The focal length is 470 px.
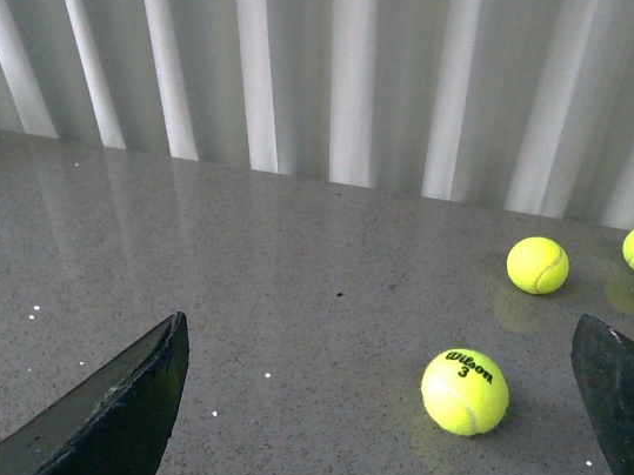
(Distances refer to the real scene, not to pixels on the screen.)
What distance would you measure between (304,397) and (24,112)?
87.0 cm

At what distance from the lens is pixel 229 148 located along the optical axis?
832 millimetres

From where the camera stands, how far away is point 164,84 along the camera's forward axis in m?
0.792

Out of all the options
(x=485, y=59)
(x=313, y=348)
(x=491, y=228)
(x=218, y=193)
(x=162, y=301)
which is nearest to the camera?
(x=313, y=348)

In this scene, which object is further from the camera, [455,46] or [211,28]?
[211,28]

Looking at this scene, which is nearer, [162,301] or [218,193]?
[162,301]

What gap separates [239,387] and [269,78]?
0.479 metres

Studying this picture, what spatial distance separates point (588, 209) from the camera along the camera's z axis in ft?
2.268

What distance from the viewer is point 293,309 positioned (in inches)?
20.17

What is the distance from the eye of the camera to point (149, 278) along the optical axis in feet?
1.830

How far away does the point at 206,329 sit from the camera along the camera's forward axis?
19.07 inches

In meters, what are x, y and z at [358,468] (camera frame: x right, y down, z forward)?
(0.031, 0.176, 0.356)

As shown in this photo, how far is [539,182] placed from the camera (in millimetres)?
676

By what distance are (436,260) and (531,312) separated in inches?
5.13

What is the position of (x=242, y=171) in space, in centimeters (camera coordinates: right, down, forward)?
(-12.9, -11.6, 82.4)

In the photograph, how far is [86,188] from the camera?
0.756 meters

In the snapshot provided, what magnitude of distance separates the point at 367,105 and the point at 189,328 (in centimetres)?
41.0

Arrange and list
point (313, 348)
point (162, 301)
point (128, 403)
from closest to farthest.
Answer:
point (128, 403) < point (313, 348) < point (162, 301)

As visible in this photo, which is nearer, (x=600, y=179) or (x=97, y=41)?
(x=600, y=179)

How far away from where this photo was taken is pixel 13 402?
40.6 centimetres

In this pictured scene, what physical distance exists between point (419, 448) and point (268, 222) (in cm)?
38.6

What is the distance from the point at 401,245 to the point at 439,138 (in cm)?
18.3

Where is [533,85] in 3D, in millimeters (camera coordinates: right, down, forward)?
(290, -204, 614)
